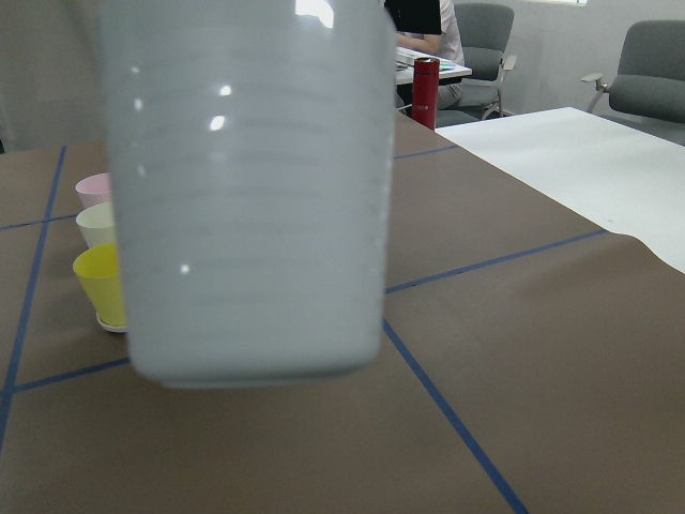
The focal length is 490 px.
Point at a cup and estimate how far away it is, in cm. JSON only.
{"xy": [96, 267], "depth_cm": 57.9}
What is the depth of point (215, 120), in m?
0.13
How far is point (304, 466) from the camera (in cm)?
42.4
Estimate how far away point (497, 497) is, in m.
0.40
